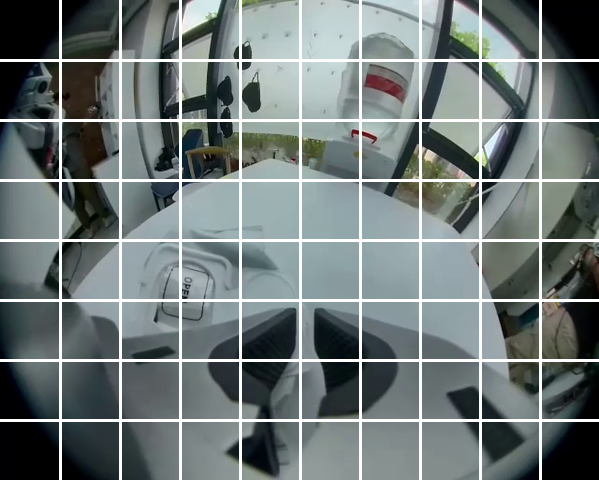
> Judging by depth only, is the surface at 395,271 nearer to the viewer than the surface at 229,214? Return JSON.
{"answer": true}
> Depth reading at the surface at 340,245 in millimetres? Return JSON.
{"answer_mm": 210}
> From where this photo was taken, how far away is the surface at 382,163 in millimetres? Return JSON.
{"answer_mm": 480}
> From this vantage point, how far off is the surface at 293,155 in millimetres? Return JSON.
{"answer_mm": 1188}
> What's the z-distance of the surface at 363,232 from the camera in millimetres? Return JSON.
{"answer_mm": 242}
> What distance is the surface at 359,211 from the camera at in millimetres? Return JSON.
{"answer_mm": 295}
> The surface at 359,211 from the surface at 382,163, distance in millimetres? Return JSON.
{"answer_mm": 356}
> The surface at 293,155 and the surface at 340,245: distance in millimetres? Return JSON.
{"answer_mm": 1257}
